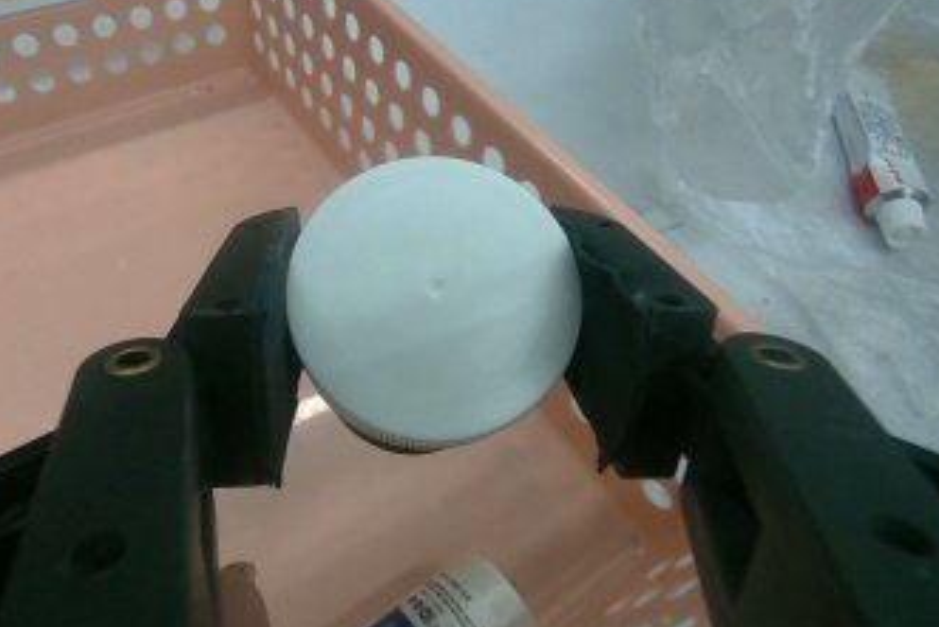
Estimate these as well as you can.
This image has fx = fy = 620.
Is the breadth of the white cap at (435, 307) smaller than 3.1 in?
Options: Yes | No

Yes

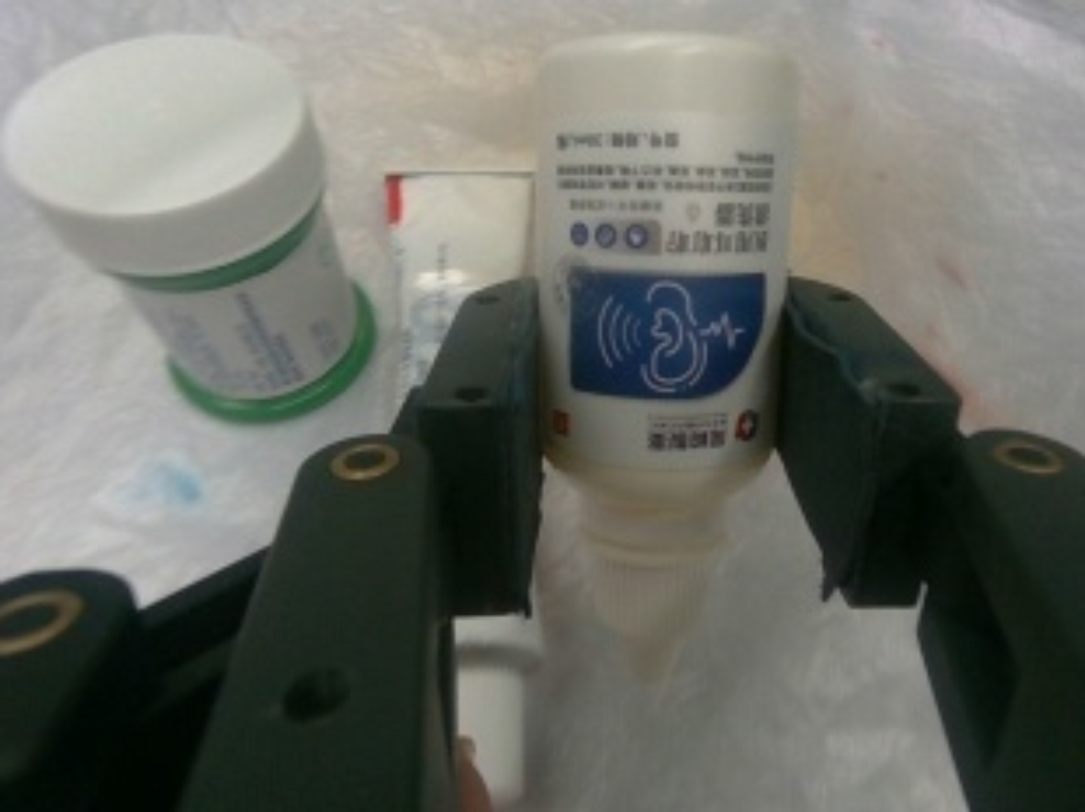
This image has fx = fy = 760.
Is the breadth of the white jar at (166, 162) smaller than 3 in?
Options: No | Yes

Yes

